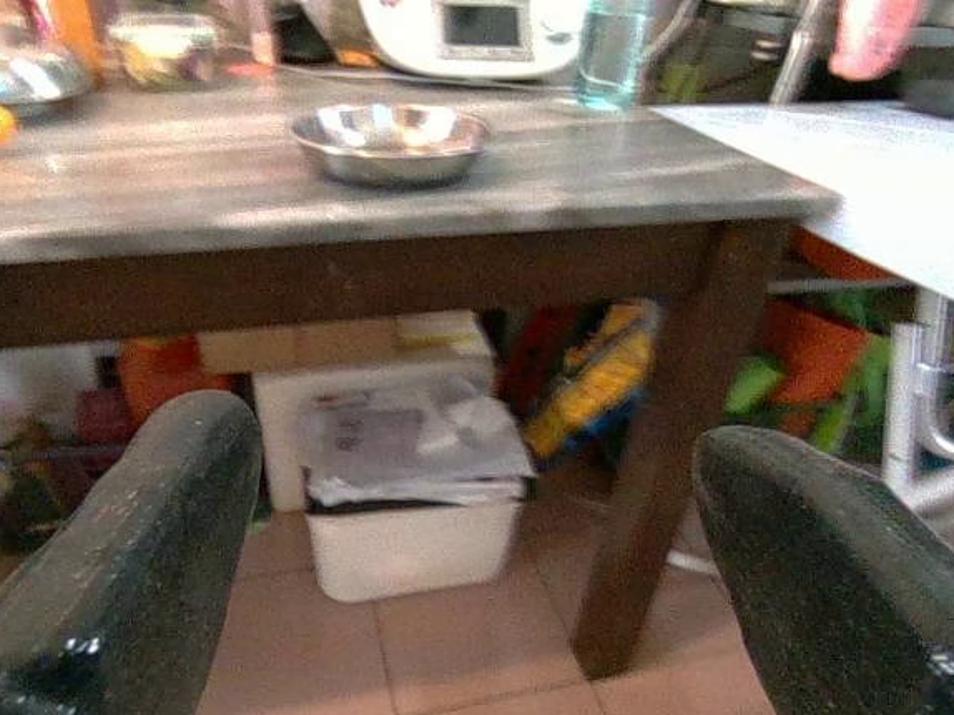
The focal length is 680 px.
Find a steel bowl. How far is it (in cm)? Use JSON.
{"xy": [447, 137], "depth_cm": 54.9}
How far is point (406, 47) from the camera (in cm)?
77.4
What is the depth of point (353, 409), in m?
1.017
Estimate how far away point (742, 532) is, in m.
0.090
